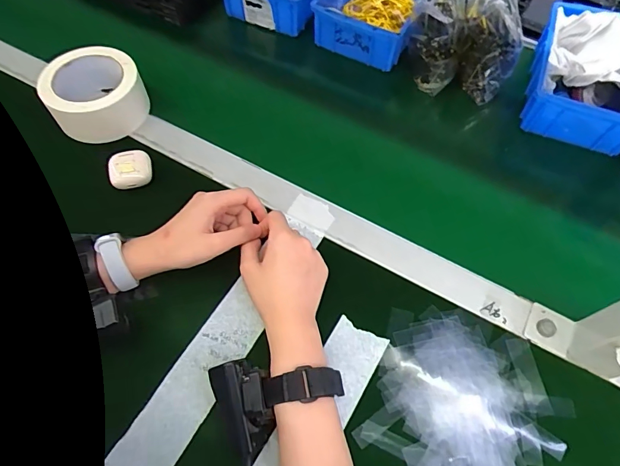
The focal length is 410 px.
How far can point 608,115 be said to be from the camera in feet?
1.59

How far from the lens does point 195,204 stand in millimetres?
416

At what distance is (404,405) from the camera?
0.37m

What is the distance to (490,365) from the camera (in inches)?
15.49

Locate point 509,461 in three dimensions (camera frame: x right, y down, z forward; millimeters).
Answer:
(171, 196, 354)

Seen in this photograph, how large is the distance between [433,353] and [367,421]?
0.09m

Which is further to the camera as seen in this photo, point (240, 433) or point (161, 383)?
point (161, 383)

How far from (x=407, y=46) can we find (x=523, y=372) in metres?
0.44

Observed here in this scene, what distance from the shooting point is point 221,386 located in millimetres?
337

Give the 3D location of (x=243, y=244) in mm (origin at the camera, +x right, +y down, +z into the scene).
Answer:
(-67, 12, 418)

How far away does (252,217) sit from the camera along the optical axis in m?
0.45

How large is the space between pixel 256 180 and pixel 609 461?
0.43 metres

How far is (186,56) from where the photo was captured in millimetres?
691

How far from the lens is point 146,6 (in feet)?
2.05

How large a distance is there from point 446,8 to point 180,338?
53.9cm

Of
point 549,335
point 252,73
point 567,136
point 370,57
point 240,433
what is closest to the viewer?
point 240,433

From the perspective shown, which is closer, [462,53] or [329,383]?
[329,383]

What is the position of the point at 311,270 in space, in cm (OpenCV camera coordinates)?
(0.1, 3.6, 39.3)

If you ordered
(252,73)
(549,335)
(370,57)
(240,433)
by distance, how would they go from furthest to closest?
(252,73)
(370,57)
(549,335)
(240,433)

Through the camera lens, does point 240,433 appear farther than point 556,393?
No

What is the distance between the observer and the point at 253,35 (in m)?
0.65

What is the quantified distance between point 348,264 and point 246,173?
0.17m

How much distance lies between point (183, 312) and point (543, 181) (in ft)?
1.74
